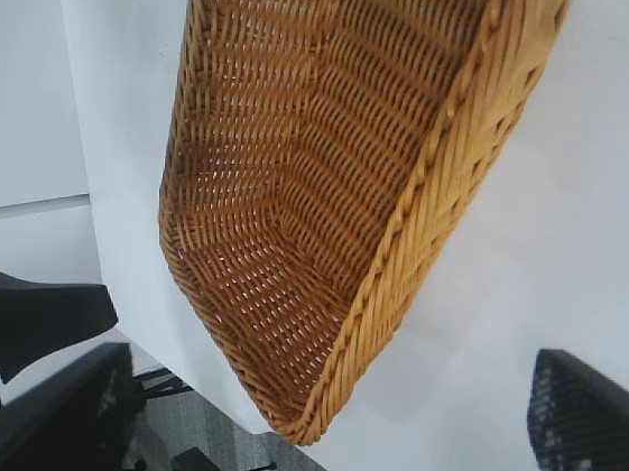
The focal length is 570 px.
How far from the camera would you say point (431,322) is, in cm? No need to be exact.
I'd estimate 33 centimetres.
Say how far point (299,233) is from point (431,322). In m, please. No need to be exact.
It comes to 0.12 metres.
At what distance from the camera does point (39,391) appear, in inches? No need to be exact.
That's 4 inches.
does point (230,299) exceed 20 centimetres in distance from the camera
Yes.
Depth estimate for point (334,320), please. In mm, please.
Around 362 millimetres.
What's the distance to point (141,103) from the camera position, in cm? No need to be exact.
Close to 59 centimetres.
